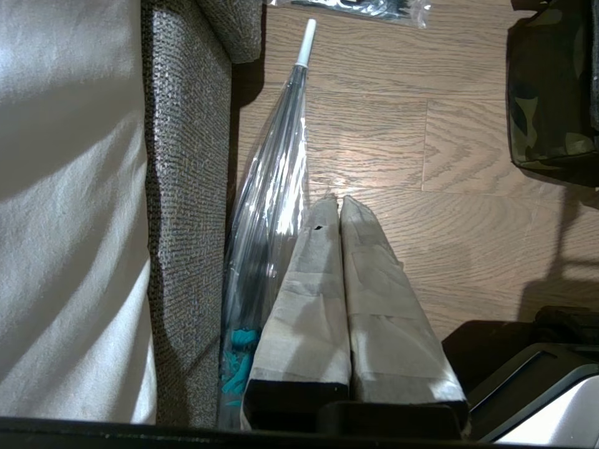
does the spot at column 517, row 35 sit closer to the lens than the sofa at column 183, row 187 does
no
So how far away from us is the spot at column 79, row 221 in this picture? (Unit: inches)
6.8
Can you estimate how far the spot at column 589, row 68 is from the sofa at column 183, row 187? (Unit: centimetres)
41.2
